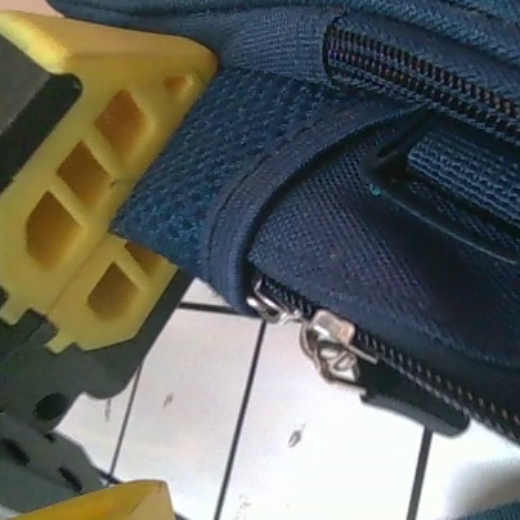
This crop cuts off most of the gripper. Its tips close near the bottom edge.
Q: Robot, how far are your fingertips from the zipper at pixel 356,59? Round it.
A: The zipper at pixel 356,59 is located 7 cm from the end effector's fingertips.
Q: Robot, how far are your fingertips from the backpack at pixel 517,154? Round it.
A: The backpack is located 6 cm from the end effector's fingertips.
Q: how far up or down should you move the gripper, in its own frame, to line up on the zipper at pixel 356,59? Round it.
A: For the arm to point straight at the zipper at pixel 356,59, its up/down shift in gripper coordinates is 6 cm up.
